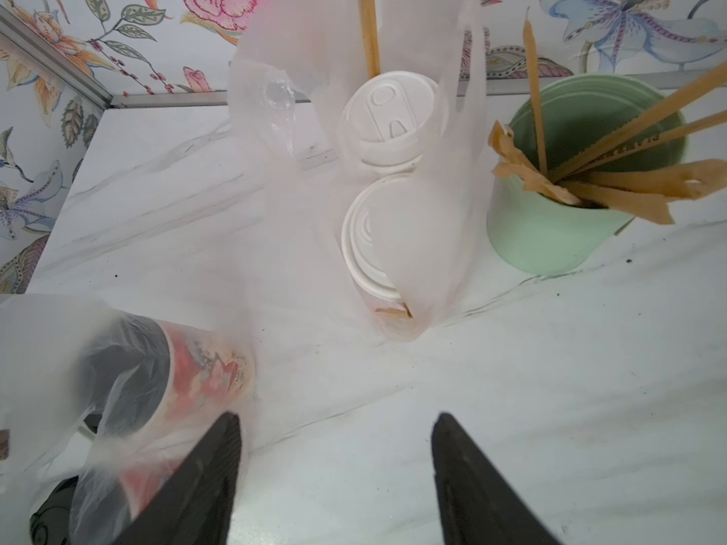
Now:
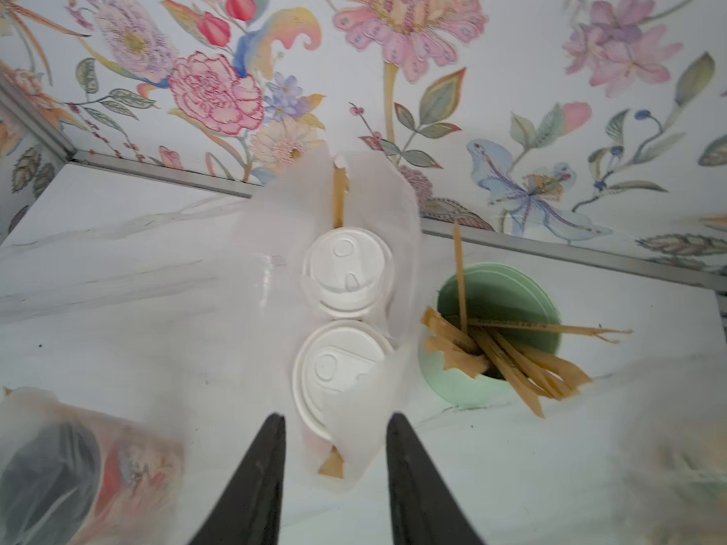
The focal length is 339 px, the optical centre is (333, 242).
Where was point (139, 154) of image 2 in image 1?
[167, 84]
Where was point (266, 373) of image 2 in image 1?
[322, 271]
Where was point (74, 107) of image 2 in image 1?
[96, 44]
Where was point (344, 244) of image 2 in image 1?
[383, 91]
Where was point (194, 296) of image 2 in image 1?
[241, 210]
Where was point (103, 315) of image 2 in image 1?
[162, 241]
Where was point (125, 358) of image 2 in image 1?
[188, 276]
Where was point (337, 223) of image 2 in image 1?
[374, 71]
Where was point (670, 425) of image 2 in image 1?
out of view
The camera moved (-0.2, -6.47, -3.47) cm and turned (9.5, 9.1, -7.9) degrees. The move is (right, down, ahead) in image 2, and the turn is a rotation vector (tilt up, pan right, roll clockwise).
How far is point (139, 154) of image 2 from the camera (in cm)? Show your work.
In image 1: (167, 84)
Lens distortion: small, but non-square pixels can throw off triangulation
Depth ~ 68.4 cm
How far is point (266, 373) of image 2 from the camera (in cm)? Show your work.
In image 1: (322, 271)
Lens distortion: small, but non-square pixels can throw off triangulation
Depth ~ 45.3 cm
